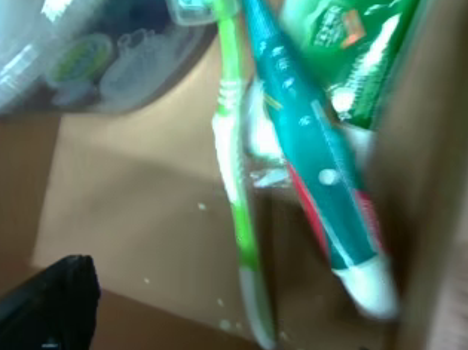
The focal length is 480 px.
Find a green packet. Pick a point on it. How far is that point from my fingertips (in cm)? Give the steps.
Where the fingertips would meet: pixel (278, 286), depth ≈ 9.5 cm
Green packet: pixel (351, 0), depth ≈ 18.1 cm
Forward = object depth − fingertip depth = 18.1 − 9.5 = 8.6 cm
Right of the fingertips ≈ 2.7 cm
Down from the fingertips ≈ -7.6 cm
Distance = √(forward² + right² + down²) = √(8.6² + 2.7² + (-7.6)²) = 11.8 cm
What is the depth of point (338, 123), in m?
0.174
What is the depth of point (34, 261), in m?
0.241
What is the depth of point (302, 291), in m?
0.215
